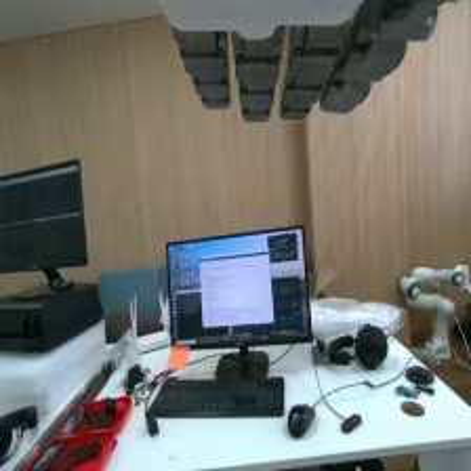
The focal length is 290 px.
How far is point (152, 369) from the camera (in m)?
1.21
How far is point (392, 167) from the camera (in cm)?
250.4
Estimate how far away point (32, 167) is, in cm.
280.6
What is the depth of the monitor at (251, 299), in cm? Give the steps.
Physical size ≈ 53.4 cm
Edges: (170, 307), (308, 294)
Size in pixels = √((308 − 170)² + (307 − 294)²) = 139 px
Distance = focal length × physical size ÷ size in pixels = 290 × 53.4 ÷ 139 = 111.4 cm
